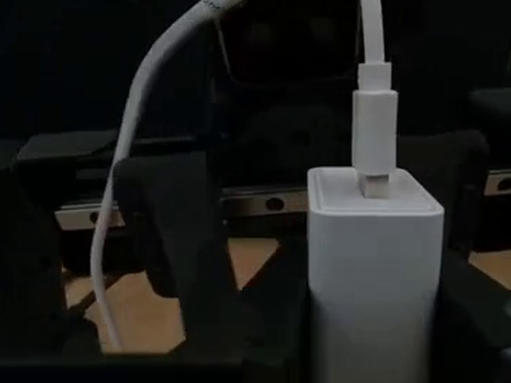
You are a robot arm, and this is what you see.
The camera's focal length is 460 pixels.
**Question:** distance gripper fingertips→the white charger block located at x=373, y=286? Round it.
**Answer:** About 3 cm from the white charger block located at x=373, y=286.

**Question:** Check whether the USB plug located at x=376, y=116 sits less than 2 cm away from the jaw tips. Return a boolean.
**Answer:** false

